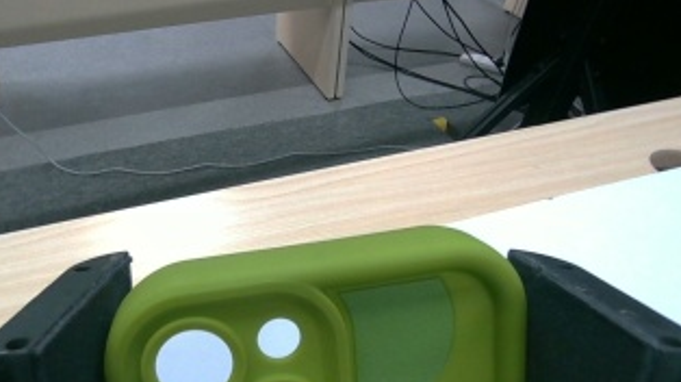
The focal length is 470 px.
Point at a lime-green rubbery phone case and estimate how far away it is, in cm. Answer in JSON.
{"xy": [365, 326], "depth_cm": 8.2}
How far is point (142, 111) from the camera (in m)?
1.69
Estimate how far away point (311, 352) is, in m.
0.08
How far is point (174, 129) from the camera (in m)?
1.60
